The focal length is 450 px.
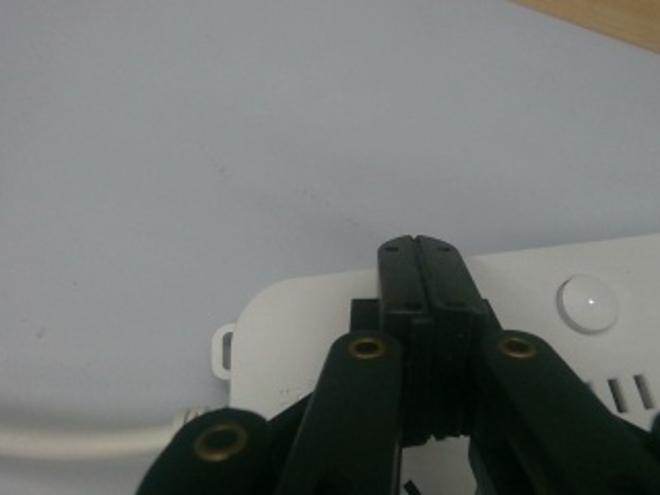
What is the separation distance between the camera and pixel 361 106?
18.5cm

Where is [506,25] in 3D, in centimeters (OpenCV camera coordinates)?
(8.3, -10.4, 20.3)

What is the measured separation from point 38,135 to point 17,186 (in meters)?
0.024

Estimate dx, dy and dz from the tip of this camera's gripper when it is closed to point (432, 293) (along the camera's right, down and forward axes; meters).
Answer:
(0.000, 0.002, -0.033)

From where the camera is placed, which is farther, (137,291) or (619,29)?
(619,29)

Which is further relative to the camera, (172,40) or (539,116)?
(172,40)

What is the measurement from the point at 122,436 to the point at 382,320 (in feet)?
0.329

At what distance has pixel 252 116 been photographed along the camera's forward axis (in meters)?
0.186

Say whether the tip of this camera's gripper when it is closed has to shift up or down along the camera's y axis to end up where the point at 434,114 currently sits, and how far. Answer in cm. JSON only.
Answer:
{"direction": "up", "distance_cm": 6.1}

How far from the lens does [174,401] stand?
0.139m

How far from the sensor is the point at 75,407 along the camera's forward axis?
0.141m

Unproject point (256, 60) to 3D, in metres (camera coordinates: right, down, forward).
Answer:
(-0.032, -0.082, 0.200)

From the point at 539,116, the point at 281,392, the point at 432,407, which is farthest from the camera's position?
the point at 539,116

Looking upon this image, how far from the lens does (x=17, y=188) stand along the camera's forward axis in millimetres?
177

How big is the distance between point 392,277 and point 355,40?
0.505 ft

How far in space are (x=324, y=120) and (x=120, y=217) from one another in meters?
0.086

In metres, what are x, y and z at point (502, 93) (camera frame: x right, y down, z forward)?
(0.073, -0.066, 0.185)

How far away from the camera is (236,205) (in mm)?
168

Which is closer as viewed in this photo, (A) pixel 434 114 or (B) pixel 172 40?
(A) pixel 434 114

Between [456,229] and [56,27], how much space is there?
203 millimetres

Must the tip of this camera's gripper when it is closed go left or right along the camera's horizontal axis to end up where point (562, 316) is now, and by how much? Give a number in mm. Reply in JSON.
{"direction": "right", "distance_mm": 42}

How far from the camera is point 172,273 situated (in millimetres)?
158

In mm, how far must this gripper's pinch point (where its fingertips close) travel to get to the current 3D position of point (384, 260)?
20

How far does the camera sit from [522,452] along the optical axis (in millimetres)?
54

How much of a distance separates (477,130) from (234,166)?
0.321 feet

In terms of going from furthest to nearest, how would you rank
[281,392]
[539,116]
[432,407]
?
1. [539,116]
2. [281,392]
3. [432,407]

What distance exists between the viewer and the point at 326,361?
0.068m
